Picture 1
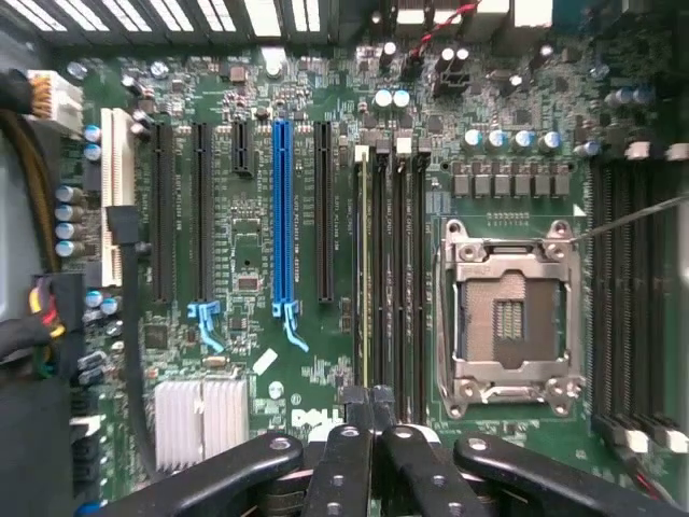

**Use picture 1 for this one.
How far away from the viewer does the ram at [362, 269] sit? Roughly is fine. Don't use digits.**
twenty-two centimetres

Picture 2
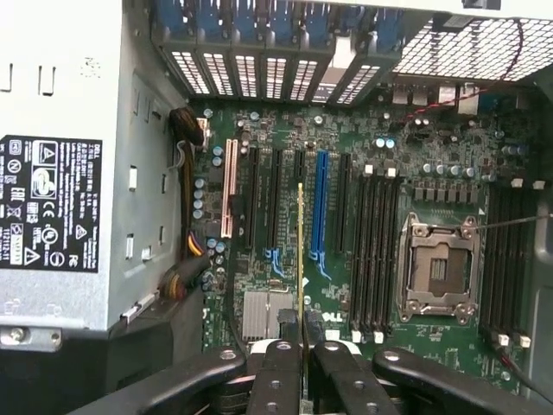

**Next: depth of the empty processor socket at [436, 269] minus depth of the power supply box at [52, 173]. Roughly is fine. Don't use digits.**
fifteen centimetres

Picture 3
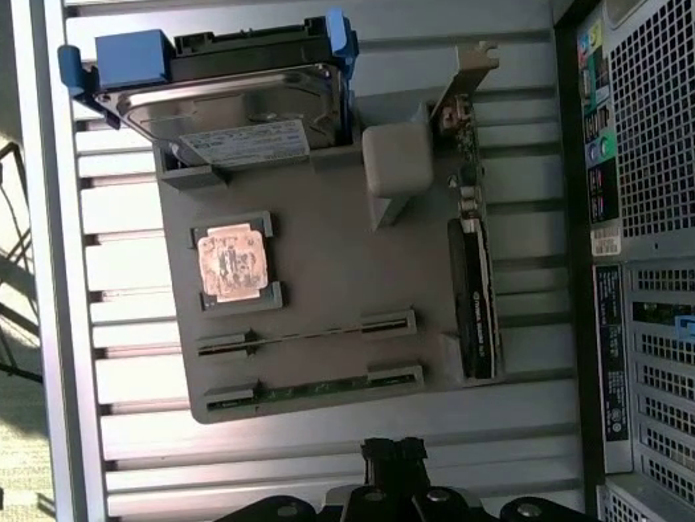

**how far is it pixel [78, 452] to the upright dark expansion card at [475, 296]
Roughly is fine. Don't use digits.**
thirty centimetres

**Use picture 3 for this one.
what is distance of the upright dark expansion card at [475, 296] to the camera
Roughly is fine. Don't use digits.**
twenty-eight centimetres

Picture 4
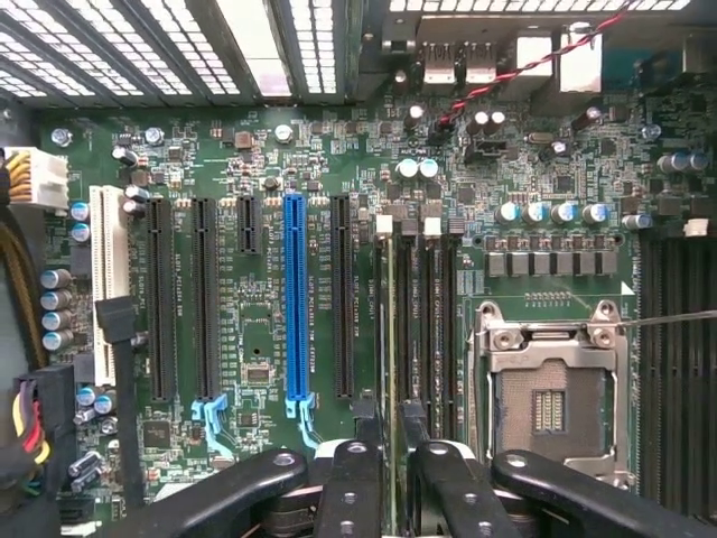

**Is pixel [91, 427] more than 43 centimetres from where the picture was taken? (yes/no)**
no

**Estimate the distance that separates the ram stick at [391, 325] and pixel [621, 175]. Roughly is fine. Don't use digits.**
thirteen centimetres

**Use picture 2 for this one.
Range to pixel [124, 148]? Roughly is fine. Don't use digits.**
seventeen centimetres

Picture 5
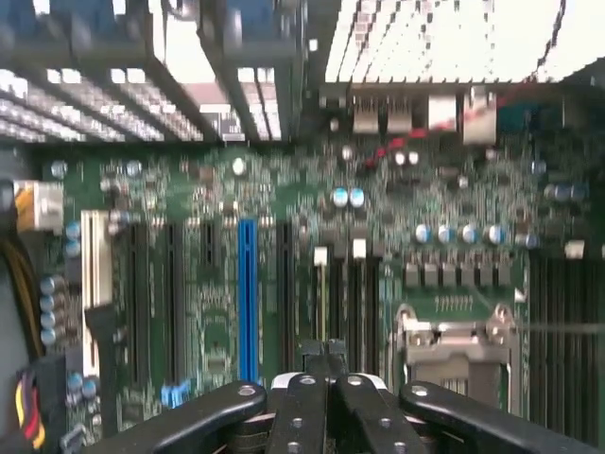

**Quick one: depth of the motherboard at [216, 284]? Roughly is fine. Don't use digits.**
twenty-one centimetres

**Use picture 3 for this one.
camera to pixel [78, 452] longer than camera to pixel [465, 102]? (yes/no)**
yes

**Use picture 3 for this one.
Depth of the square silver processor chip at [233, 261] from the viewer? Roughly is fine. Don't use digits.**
thirty-four centimetres

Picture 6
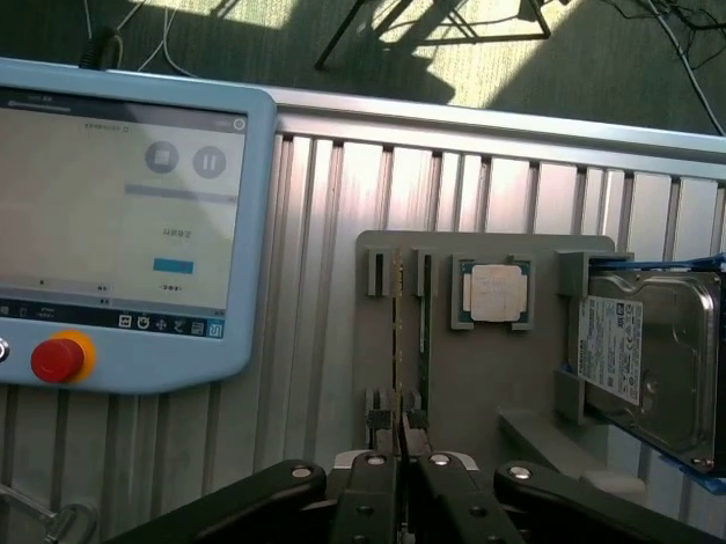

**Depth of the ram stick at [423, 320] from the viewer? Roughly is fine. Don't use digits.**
thirty-five centimetres

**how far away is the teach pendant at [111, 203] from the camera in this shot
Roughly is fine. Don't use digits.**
thirty-two centimetres

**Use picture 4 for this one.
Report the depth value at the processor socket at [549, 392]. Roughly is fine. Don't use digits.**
twenty centimetres

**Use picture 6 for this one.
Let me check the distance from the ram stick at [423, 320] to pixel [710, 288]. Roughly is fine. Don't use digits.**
eighteen centimetres

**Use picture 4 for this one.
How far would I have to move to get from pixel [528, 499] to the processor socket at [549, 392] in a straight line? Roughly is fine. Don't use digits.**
twelve centimetres

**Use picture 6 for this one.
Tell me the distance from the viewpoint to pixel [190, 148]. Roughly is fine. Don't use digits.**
thirty-three centimetres

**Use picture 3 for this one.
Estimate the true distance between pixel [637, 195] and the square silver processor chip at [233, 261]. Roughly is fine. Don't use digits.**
twenty-five centimetres

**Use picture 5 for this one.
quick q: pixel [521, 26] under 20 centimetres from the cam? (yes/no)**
yes

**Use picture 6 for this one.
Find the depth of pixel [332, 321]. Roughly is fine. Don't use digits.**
thirty-six centimetres

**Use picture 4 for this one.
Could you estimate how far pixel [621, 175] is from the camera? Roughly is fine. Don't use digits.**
twenty centimetres

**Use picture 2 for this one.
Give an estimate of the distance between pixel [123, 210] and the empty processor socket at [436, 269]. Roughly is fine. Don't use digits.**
twenty-seven centimetres

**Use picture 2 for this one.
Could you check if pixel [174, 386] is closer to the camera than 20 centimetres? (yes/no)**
yes

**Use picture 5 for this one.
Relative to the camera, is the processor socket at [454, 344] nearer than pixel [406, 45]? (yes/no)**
no

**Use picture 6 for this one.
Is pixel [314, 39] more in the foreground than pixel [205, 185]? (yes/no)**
no

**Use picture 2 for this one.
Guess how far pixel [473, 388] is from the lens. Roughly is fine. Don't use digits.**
eight centimetres

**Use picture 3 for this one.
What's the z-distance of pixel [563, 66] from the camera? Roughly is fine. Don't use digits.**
thirty-five centimetres

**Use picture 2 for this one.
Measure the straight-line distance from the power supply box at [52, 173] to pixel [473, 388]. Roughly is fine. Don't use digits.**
nineteen centimetres

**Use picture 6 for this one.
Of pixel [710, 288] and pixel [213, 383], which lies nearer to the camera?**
pixel [710, 288]

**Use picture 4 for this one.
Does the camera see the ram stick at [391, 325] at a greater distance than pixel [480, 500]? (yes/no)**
yes

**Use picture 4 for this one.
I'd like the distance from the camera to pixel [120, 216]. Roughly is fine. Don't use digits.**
nineteen centimetres

